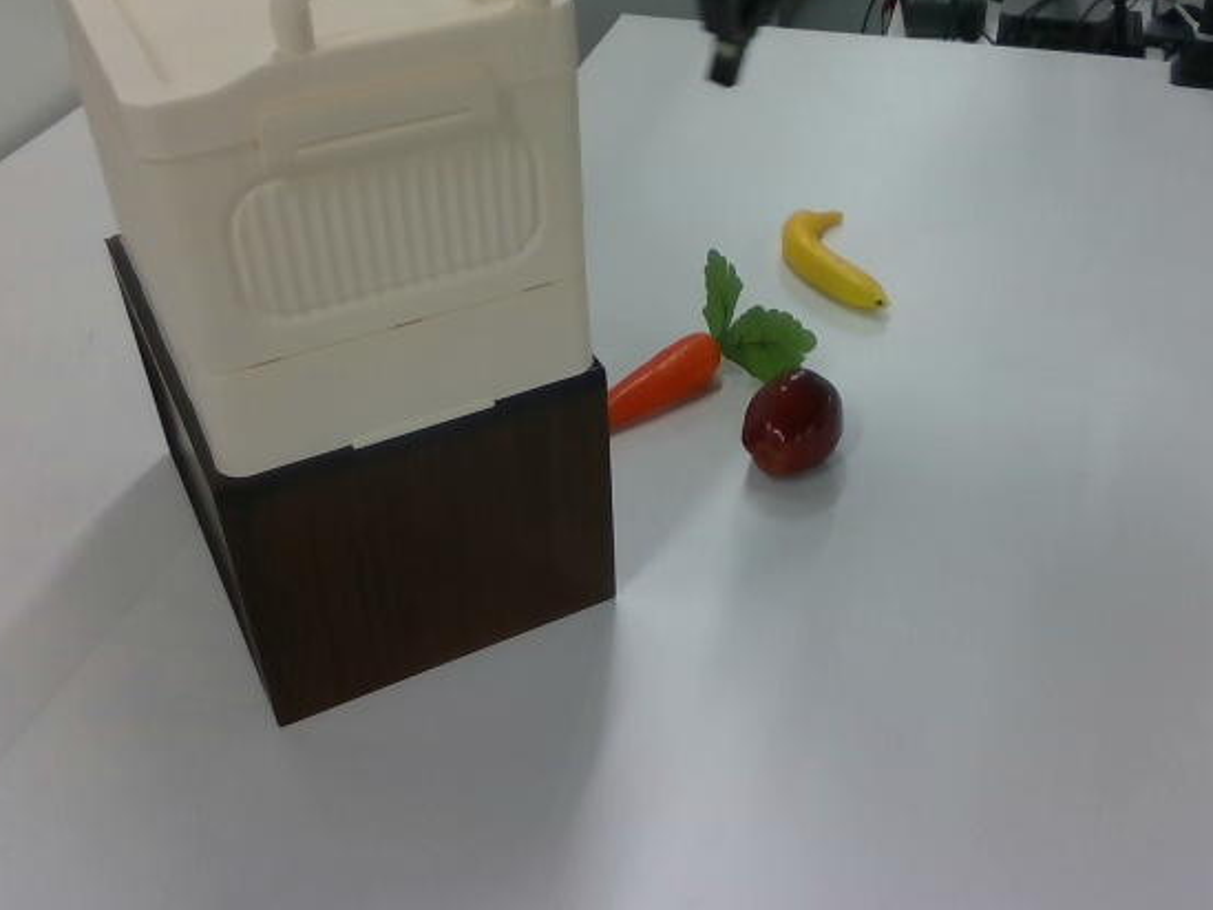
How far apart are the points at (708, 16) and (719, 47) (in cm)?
3.9
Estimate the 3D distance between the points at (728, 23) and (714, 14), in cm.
1.1
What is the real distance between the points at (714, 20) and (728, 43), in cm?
2.5
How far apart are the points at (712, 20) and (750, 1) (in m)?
0.031
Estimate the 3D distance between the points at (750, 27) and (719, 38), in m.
0.024
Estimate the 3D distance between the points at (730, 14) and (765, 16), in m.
0.072
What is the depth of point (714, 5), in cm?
94.4
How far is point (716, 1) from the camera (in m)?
0.935
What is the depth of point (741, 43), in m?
0.996
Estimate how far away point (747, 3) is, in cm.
97.2
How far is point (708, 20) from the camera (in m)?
0.968
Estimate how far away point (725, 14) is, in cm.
94.4
